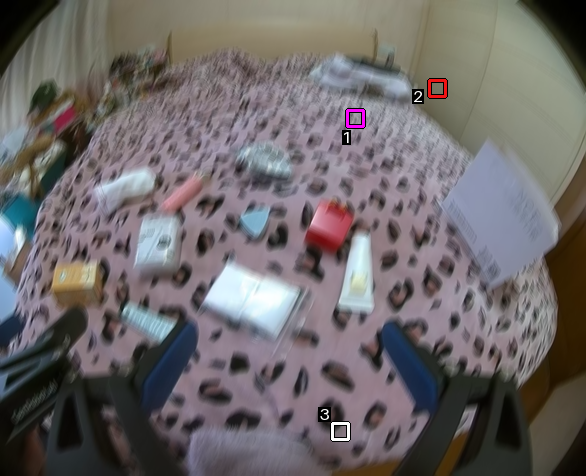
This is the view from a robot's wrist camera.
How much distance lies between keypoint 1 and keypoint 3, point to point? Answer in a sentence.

The direct distance between keypoint 1 and keypoint 3 works out to 76.6 cm.

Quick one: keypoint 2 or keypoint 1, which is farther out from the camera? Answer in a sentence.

Of keypoint 1 and keypoint 2, the one sitting further away is keypoint 2.

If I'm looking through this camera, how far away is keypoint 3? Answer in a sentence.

The distance from the camera to keypoint 3 comes out to 18.9 cm.

